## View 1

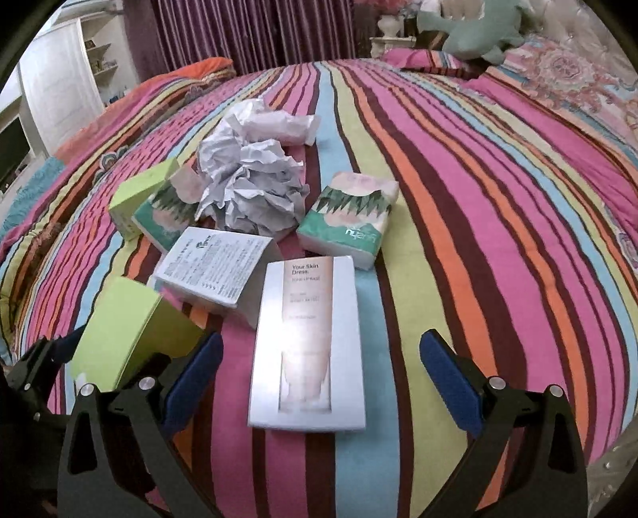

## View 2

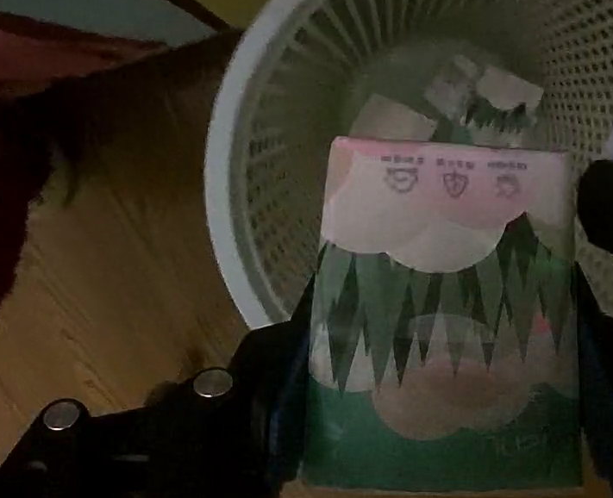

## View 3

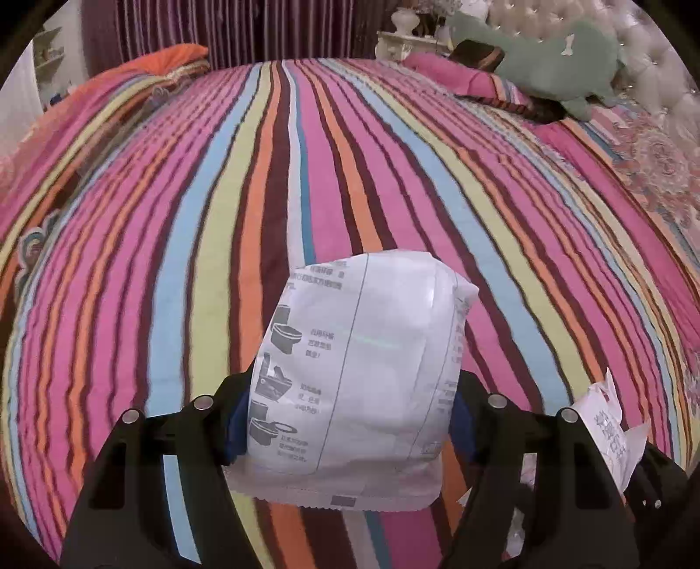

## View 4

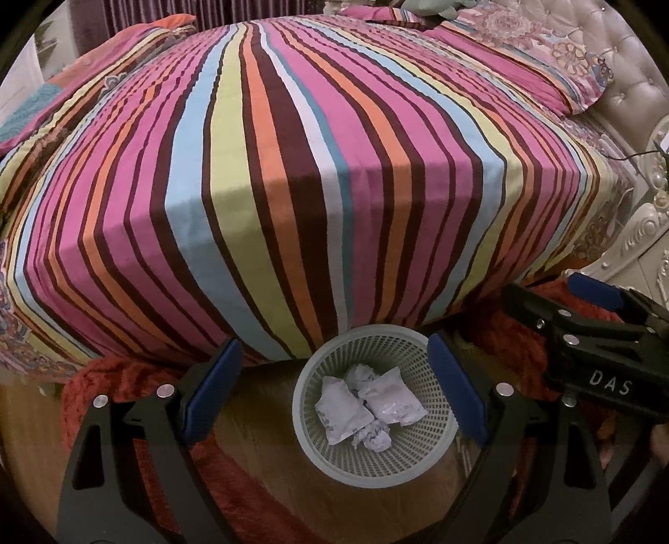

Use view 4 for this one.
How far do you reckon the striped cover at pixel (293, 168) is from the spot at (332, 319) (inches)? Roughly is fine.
about 8 inches

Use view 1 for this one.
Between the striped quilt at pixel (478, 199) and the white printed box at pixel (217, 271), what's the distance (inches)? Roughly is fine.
about 9 inches

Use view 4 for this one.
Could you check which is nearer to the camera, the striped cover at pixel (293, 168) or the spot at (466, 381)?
the spot at (466, 381)

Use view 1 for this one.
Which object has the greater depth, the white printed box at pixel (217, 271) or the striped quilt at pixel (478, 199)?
the striped quilt

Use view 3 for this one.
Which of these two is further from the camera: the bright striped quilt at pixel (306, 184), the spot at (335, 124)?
the spot at (335, 124)

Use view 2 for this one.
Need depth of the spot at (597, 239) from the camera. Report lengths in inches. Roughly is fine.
about 4 inches

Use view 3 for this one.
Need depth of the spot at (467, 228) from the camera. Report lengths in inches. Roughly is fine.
about 9 inches

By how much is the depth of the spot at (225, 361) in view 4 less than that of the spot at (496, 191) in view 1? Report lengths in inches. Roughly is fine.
4 inches

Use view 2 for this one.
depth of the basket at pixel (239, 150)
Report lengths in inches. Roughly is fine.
about 8 inches

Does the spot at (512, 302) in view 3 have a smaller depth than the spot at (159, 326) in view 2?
yes

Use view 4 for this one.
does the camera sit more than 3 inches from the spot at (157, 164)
yes

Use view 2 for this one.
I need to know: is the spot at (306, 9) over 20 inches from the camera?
no

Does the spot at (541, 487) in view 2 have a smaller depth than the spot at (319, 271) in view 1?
yes

